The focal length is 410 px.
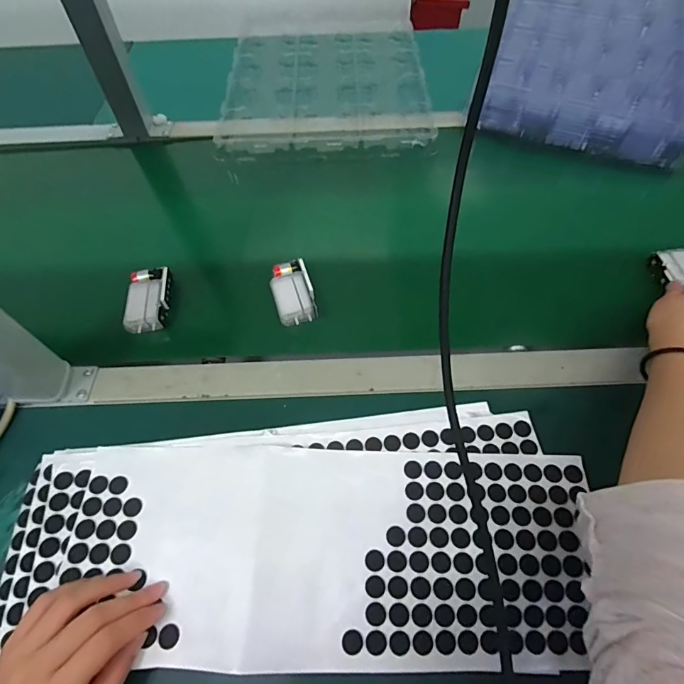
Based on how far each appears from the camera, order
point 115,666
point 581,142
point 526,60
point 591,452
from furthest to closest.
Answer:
point 526,60, point 581,142, point 591,452, point 115,666

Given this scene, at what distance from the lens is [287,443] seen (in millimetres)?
354

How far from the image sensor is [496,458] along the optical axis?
349mm

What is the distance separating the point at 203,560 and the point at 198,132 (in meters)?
0.60

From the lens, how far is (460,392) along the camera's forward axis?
0.40 m

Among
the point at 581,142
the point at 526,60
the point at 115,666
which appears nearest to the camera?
the point at 115,666

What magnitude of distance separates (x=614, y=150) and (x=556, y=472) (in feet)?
1.67

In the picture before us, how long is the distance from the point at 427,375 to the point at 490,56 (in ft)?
0.92

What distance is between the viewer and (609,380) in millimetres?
395

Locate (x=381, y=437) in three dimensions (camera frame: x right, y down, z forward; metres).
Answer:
(0.035, 0.084, 0.361)

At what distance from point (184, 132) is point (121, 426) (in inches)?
18.84

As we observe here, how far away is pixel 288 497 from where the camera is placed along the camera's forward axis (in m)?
0.33

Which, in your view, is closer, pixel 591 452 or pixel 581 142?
pixel 591 452

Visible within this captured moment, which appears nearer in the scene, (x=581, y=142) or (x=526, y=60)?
(x=581, y=142)

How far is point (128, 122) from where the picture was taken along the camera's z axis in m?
0.62

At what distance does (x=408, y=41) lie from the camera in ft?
2.49

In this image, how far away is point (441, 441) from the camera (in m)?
0.36

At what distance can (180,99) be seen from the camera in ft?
2.99

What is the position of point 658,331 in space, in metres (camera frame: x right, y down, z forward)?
(0.288, -0.009, 0.371)

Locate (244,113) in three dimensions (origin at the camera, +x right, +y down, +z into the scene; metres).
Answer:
(-0.157, -0.366, 0.655)

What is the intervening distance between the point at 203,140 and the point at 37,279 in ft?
1.18

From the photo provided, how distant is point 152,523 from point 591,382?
0.42 metres

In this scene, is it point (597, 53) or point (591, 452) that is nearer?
point (591, 452)
